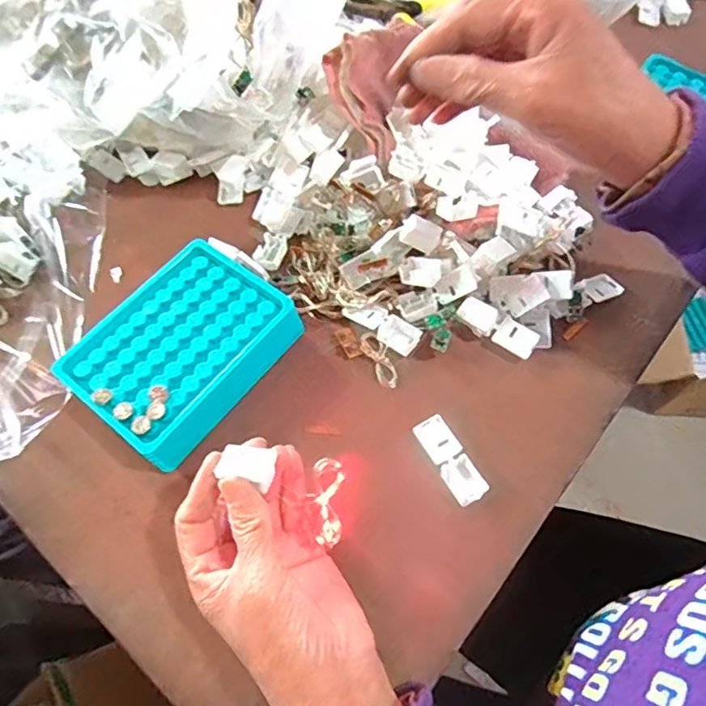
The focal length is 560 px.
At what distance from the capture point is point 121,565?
33.0 cm

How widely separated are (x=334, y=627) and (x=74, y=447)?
0.21m

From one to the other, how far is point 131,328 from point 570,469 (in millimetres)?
295

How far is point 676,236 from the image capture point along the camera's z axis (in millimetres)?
289

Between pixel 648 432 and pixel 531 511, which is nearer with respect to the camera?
pixel 531 511

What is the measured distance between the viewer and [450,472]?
1.129 ft

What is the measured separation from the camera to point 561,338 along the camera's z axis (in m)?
0.39

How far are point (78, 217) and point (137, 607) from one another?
279 millimetres

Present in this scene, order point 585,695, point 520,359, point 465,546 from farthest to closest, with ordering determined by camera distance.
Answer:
point 520,359 → point 465,546 → point 585,695

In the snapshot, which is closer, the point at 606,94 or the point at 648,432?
the point at 606,94

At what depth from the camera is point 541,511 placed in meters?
0.33

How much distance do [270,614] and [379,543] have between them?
0.09 metres

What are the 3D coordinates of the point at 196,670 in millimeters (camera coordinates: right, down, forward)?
(-85, 172, 303)

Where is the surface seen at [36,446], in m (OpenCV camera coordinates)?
(-0.209, 0.062, 0.370)

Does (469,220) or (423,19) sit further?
(423,19)

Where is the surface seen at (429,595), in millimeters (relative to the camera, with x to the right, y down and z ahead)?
(43, 136, 315)

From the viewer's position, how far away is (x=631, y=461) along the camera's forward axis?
1.09 metres

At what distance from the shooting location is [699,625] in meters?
0.24

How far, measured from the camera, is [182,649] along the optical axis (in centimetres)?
30.9

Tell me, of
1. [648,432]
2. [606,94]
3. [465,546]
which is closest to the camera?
[606,94]

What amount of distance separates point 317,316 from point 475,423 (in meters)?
0.13

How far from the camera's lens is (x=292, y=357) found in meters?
0.39

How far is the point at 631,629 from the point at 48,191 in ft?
1.68
